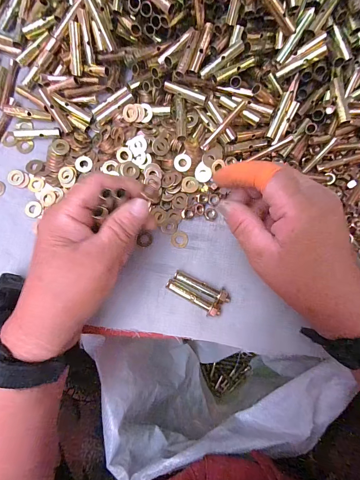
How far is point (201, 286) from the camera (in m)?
0.251
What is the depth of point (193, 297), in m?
0.248
